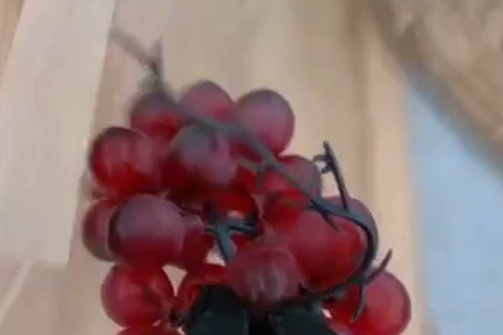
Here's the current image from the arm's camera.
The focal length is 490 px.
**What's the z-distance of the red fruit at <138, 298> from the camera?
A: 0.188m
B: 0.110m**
B

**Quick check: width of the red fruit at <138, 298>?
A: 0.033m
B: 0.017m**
B

